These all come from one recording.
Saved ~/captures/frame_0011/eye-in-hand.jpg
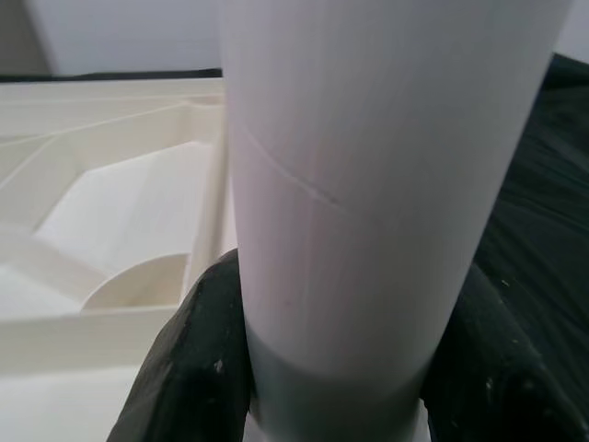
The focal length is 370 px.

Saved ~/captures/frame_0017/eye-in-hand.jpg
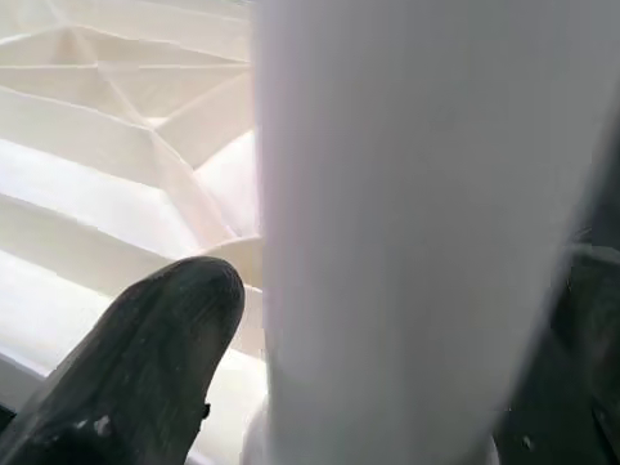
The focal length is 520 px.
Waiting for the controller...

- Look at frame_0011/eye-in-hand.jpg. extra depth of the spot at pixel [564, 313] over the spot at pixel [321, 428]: 3.3 inches
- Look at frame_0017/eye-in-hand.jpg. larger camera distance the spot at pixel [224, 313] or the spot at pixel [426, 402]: the spot at pixel [224, 313]
